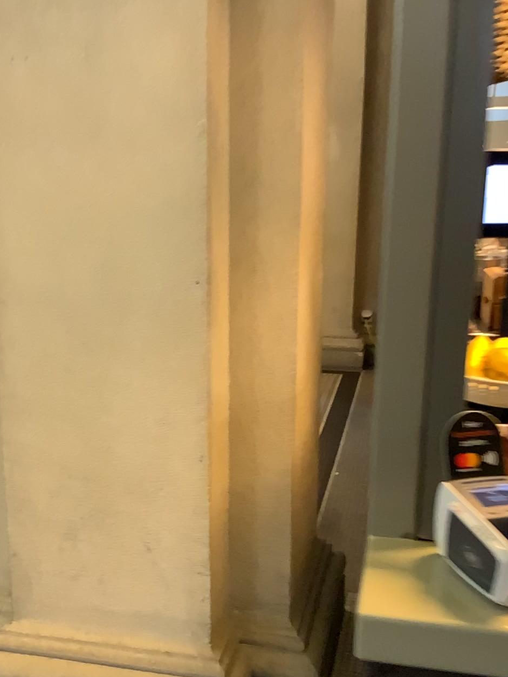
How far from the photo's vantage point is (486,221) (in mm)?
1397

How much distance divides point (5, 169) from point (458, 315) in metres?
1.28

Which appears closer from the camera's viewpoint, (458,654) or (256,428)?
(458,654)

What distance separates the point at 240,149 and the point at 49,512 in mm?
1002

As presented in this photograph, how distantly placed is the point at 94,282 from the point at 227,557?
80cm

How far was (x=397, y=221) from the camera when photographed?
1.03 meters

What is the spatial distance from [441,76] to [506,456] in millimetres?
511

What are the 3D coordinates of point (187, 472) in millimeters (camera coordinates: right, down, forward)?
(-158, 318, 2032)

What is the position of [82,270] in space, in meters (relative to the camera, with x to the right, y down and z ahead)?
(-0.39, -0.16, 1.98)

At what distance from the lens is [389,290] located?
1.04 m

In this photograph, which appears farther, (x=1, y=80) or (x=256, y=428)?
(x=256, y=428)

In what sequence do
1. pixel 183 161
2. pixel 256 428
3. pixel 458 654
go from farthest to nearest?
pixel 256 428 > pixel 183 161 > pixel 458 654

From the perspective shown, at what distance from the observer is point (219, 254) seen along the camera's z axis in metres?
2.05

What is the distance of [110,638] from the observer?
215 cm

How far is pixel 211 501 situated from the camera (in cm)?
210

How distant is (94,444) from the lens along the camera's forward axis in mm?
2066

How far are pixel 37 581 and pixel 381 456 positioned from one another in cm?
138

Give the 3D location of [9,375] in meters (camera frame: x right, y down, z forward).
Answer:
(-0.59, 0.09, 2.07)

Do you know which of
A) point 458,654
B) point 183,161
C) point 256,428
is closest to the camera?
point 458,654

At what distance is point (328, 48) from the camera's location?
2041mm

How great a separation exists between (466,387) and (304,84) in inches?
41.2

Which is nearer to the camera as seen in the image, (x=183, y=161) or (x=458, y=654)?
(x=458, y=654)

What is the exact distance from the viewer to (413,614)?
93cm
